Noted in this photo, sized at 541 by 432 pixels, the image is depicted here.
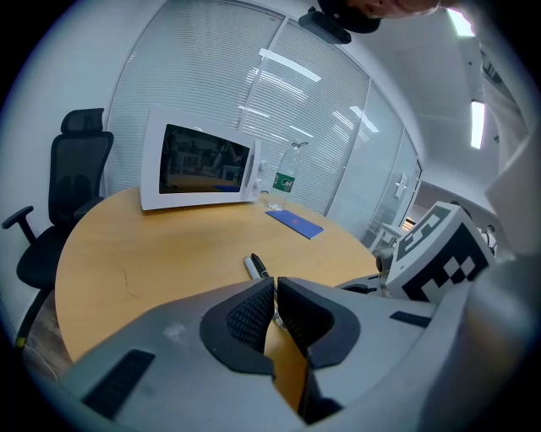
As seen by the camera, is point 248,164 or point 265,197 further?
point 265,197

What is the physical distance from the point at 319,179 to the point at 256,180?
879 mm

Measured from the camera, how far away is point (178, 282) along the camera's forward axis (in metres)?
0.145

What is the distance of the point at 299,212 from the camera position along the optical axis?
2.170 feet

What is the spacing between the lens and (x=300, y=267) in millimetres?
258

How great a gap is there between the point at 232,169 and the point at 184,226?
23.3cm

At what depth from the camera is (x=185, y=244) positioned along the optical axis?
0.711 feet

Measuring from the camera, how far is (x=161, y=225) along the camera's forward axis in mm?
235

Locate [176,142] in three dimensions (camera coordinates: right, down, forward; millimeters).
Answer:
(-221, -169, 227)

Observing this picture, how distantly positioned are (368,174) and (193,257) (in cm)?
189.2

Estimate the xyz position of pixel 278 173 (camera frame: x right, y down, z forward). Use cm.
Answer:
(2.5, -18.5, 53.8)

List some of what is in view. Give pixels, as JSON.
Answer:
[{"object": "black office chair", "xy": [62, 194]}]

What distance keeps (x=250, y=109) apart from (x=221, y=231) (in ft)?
2.987

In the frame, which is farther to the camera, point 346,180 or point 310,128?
point 346,180

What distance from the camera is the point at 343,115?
0.945 m

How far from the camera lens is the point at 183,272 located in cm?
16.1

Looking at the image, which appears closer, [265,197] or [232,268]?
[232,268]

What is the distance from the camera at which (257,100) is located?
725 millimetres
